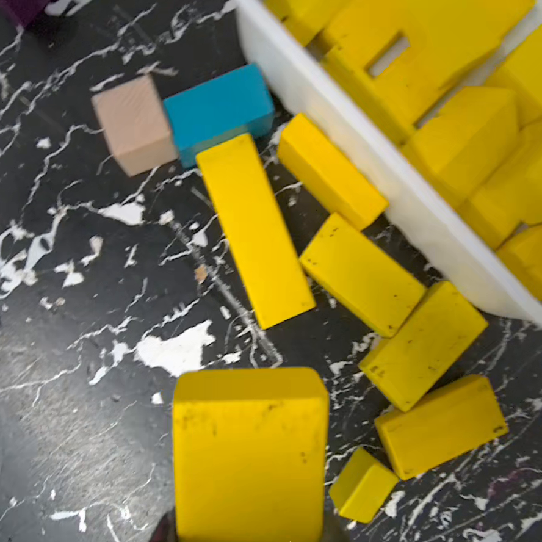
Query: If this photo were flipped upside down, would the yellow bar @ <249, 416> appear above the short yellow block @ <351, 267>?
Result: yes
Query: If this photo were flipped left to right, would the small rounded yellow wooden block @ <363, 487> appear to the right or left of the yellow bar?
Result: left
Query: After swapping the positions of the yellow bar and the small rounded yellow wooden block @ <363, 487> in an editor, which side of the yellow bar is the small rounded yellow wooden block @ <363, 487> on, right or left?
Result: left
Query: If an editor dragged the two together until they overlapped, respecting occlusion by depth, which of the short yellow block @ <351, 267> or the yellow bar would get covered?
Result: the short yellow block
